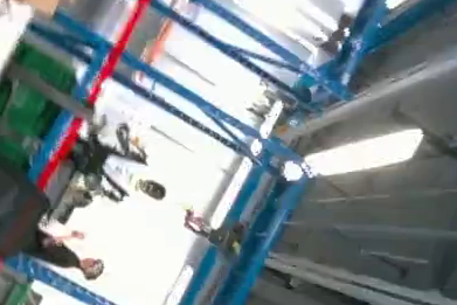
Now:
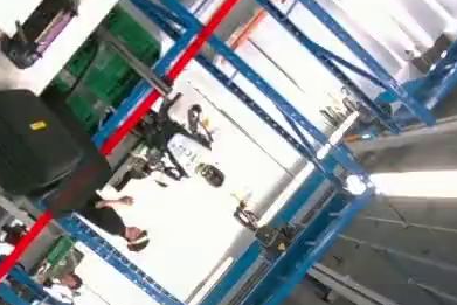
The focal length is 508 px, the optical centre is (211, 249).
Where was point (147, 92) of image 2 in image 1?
[71, 120]
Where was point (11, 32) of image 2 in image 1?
out of view
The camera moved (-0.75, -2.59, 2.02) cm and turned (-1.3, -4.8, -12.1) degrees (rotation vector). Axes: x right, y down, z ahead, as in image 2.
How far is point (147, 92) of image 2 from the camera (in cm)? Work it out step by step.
In image 1: (71, 120)
Lens distortion: small
Corrected for the turn = (71, 120) rotated by (1.3, 4.8, 12.1) degrees = (146, 88)
Parallax in y = 88 - 92 = -4 px, too small to triangulate
Depth: about 218.1 cm
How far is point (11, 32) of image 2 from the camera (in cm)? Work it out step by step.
In image 1: out of view, so can't triangulate
Depth: about 92.3 cm
